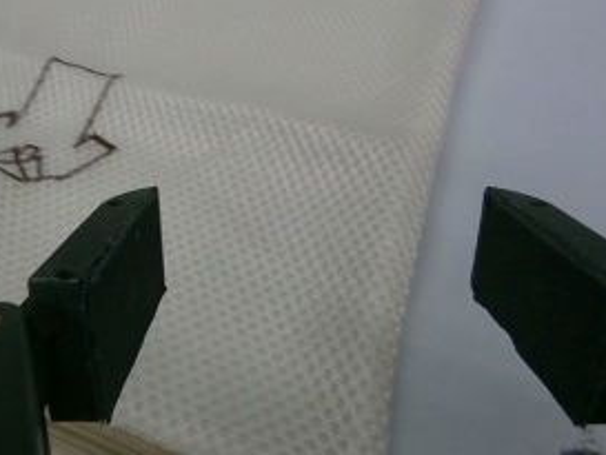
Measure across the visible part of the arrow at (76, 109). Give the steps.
Physical size ≈ 6.2 cm
Opposite edges: (2, 172), (118, 75)
Apparent size = √((118 - 2)² + (172 - 75)²) = 151 px
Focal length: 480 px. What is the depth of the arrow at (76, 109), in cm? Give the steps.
Distance from the camera = focal length · physical size / apparent size = 480 · 6.2 / 151 = 19.7 cm
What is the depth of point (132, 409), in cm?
12.9
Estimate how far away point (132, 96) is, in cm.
20.1
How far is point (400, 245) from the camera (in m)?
0.16
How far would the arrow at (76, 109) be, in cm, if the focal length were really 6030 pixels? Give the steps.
Distance from the camera = focal length · physical size / apparent size = 6030 · 6.2 / 151 = 247.6 cm
